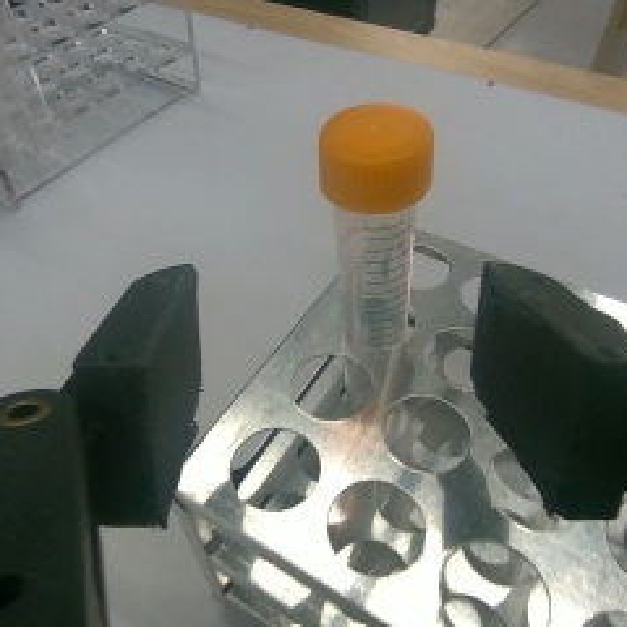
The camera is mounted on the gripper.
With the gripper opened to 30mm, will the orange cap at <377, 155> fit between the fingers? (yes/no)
Yes.

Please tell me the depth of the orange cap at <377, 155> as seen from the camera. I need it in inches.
3.9in.

